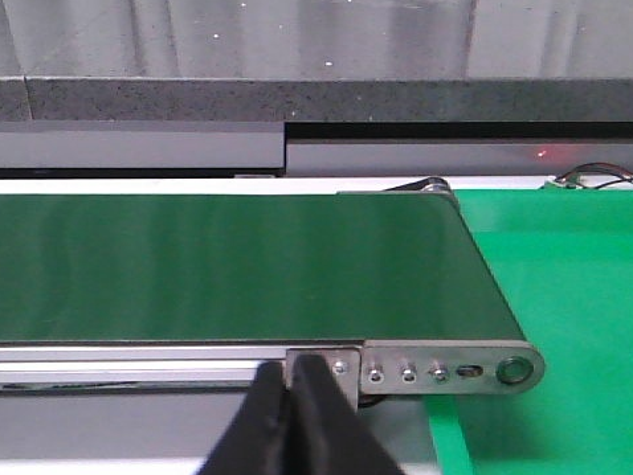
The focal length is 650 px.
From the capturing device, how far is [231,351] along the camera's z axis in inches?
11.43

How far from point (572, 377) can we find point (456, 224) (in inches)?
4.22

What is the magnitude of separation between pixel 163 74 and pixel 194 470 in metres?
0.36

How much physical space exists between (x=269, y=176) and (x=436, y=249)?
281mm

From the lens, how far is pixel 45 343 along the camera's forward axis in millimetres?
286

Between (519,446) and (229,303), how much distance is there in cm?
16.1

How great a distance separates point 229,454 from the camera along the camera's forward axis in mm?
82

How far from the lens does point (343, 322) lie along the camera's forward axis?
1.001 ft

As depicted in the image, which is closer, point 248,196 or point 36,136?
point 248,196

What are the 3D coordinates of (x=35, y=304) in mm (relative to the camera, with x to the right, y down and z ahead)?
(-135, 32, 309)

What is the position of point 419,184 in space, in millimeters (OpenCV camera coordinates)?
(85, -44, 549)

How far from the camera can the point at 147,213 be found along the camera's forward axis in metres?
0.39

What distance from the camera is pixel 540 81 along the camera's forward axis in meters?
0.57

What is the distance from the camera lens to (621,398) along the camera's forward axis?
1.196 ft

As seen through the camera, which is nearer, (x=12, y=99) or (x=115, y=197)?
(x=115, y=197)

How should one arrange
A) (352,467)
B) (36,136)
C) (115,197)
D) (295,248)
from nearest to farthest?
1. (352,467)
2. (295,248)
3. (115,197)
4. (36,136)

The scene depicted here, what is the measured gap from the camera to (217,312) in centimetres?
30.8

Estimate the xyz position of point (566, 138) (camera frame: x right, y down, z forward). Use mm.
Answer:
(232, -93, 622)

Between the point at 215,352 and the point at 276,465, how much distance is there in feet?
0.71

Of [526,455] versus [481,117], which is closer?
[526,455]

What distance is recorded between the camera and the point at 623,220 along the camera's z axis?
522mm

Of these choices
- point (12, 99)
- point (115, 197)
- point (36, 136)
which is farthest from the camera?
point (36, 136)

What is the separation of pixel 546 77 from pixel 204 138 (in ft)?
1.00
